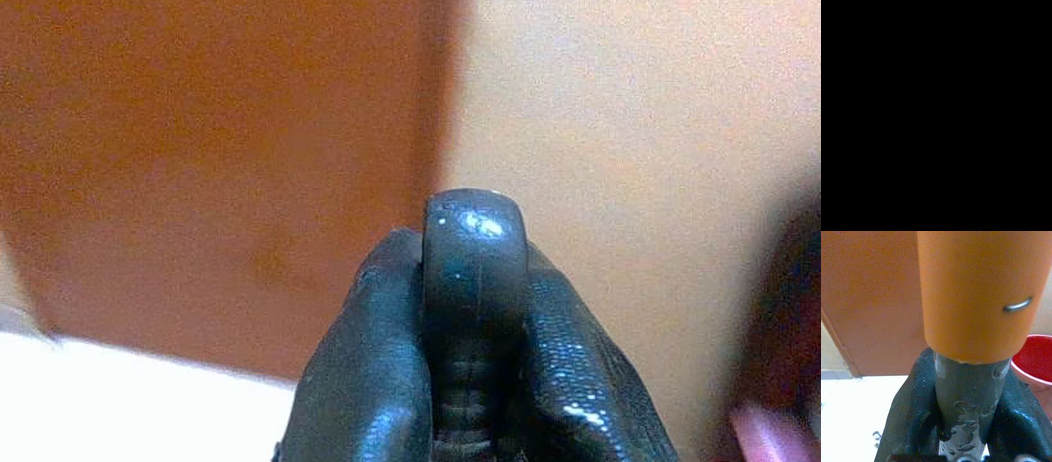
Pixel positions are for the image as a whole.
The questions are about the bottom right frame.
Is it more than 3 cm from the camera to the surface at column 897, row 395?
yes
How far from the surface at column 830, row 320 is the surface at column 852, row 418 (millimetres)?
Best guess: 459 mm.
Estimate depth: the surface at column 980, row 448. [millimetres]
71 mm.
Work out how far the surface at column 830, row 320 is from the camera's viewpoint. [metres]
I'd say 0.889 m.
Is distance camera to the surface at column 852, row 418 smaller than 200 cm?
yes
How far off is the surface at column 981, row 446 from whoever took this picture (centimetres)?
The surface at column 981, row 446 sits about 7.1 cm away.
